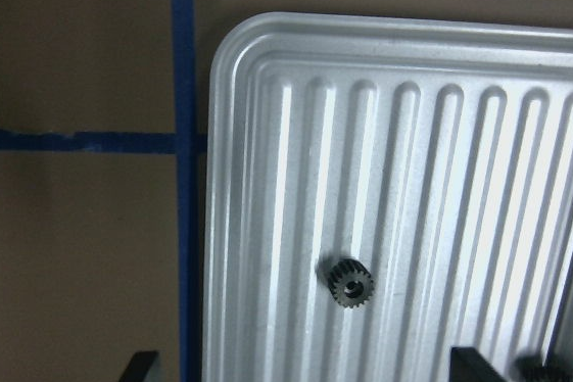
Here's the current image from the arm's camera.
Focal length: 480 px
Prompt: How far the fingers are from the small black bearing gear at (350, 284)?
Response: 3.4 in.

